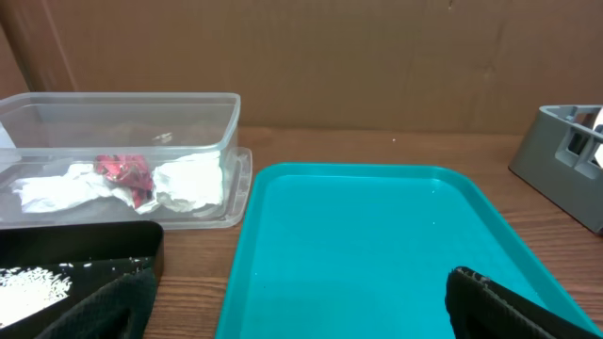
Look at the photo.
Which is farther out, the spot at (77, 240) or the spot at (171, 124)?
the spot at (171, 124)
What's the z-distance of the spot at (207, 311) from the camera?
26.6 centimetres
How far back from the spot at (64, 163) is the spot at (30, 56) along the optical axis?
23.2 centimetres
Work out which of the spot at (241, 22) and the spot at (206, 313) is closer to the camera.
the spot at (206, 313)
